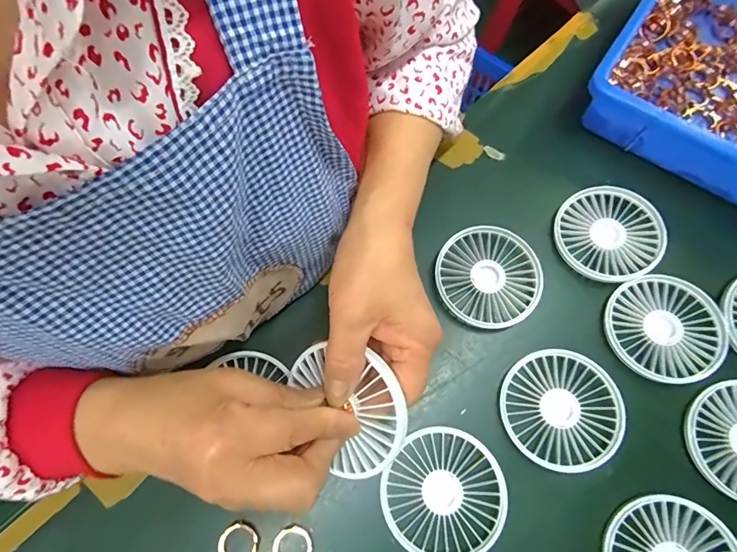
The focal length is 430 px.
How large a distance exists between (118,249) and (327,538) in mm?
249

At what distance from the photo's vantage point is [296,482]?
0.227m

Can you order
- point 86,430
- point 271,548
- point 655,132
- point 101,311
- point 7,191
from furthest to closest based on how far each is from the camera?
point 655,132 > point 271,548 > point 86,430 > point 101,311 > point 7,191

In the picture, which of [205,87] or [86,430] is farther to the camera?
[86,430]

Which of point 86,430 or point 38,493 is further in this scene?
point 38,493

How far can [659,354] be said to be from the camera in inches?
13.75

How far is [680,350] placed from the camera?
1.139 ft

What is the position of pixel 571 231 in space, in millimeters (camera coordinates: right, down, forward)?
(181, -40, 388)

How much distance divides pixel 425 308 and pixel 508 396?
0.441ft

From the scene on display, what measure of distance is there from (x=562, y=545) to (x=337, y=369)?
0.712ft

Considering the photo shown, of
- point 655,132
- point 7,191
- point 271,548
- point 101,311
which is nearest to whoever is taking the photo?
point 7,191

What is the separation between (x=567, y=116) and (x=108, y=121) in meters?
0.417

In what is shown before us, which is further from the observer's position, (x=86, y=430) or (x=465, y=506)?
(x=465, y=506)

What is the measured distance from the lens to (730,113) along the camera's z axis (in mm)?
413

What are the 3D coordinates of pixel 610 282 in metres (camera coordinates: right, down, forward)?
(0.205, 0.005, 0.368)

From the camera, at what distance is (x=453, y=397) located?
13.73 inches

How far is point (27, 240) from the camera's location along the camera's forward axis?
0.174m

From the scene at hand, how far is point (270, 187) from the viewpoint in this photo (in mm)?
235

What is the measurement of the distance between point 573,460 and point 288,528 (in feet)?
0.704

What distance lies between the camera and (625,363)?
345 mm

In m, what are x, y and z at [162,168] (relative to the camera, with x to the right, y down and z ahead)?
(-0.085, -0.044, 0.178)

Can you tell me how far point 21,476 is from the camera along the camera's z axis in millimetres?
258

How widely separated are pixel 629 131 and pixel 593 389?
0.766 ft
